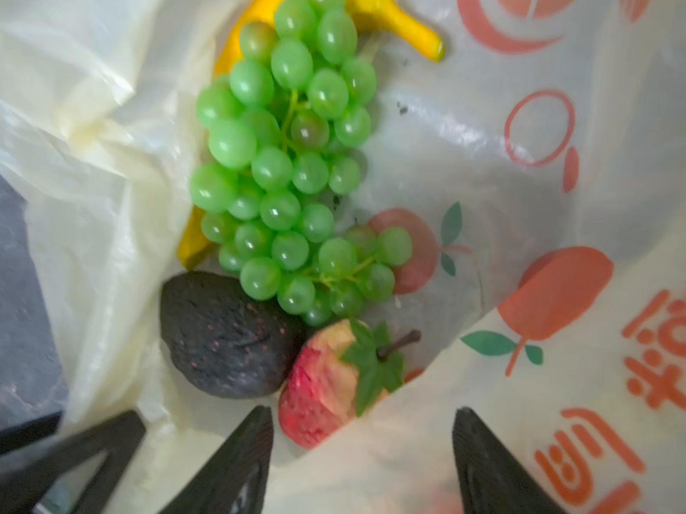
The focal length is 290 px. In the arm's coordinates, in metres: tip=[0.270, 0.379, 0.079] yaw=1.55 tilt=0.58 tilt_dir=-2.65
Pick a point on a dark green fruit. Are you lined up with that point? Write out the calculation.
Dark green fruit: pixel (235, 341)
Where the gripper would land: (387, 375)
Gap right in the image ≈ -0.066 m
Gap up in the image ≈ 0.016 m
Image right, in the arm's axes = (cos(yaw), sin(yaw)) = (cos(1.55), sin(1.55)) = (0.021, 1.000)
Image up, in the arm's axes = (-sin(yaw), cos(yaw)) = (-1.000, 0.021)
Move = gap right × image right + gap up × image up = -0.066 × (0.021, 1.000) + 0.016 × (-1.000, 0.021) = (-0.017, -0.066) m
New position = tip + move = (0.270, 0.379) + (-0.017, -0.066) = (0.253, 0.313) m
Distance to move = √((-0.017)² + (-0.066)²) = 0.068 m
Lined up (within 0.02 m)? 0.068 ≥ 0.02, so no
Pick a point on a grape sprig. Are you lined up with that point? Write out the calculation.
Grape sprig: pixel (284, 118)
Where the gripper would land: (387, 375)
Gap right in the image ≈ -0.045 m
Gap up in the image ≈ 0.112 m
Image right, in the arm's axes = (cos(yaw), sin(yaw)) = (cos(1.55), sin(1.55)) = (0.021, 1.000)
Image up, in the arm's axes = (-sin(yaw), cos(yaw)) = (-1.000, 0.021)
Move = gap right × image right + gap up × image up = -0.045 × (0.021, 1.000) + 0.112 × (-1.000, 0.021) = (-0.113, -0.043) m
New position = tip + move = (0.270, 0.379) + (-0.113, -0.043) = (0.157, 0.336) m
Distance to move = √((-0.113)² + (-0.043)²) = 0.121 m
Lined up (within 0.02 m)? 0.121 ≥ 0.02, so no
